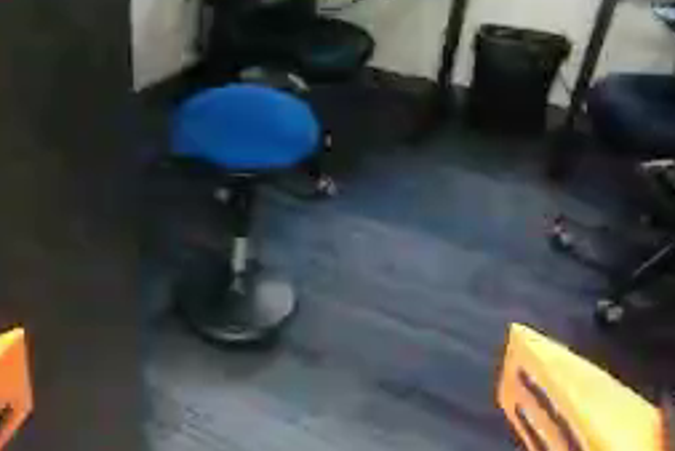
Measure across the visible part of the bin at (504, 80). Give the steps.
Real span ≈ 30.9 cm
Edge pixels: (473, 76), (550, 87)
Apparent span = √((550 − 473)² + (87 − 76)²) = 78 px
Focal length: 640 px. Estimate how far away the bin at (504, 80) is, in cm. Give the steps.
Distance from the camera = focal length × real span / apparent span = 640 × 30.9 / 78 = 253.5 cm
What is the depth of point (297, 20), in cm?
219.5
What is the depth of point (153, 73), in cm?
283.4
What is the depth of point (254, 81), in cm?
206.0
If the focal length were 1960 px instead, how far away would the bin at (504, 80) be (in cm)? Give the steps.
Distance from the camera = focal length × real span / apparent span = 1960 × 30.9 / 78 = 776.5 cm
